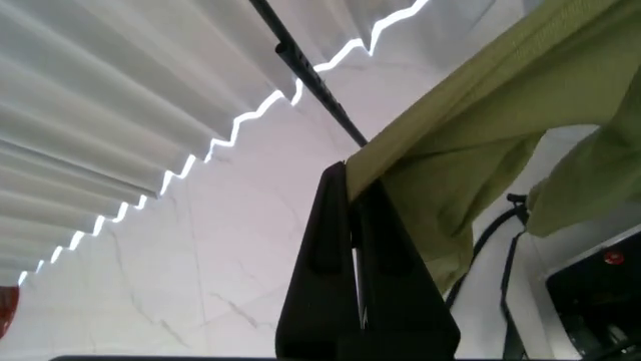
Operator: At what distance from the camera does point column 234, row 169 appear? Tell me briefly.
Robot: Somewhere near 1.52 m.
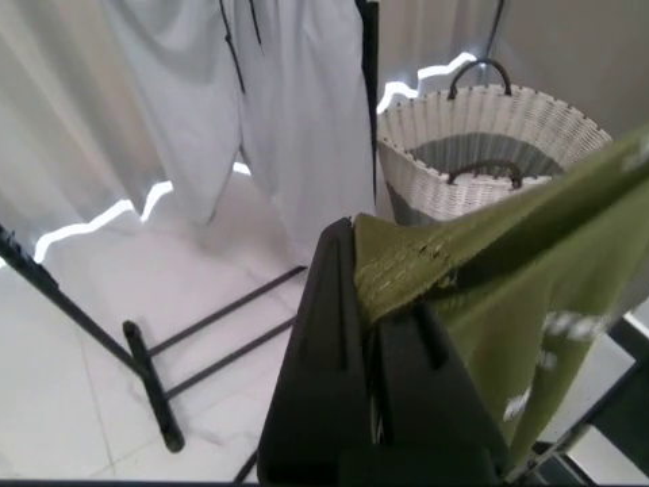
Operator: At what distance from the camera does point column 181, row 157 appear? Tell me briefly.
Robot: Somewhere near 0.86 m.
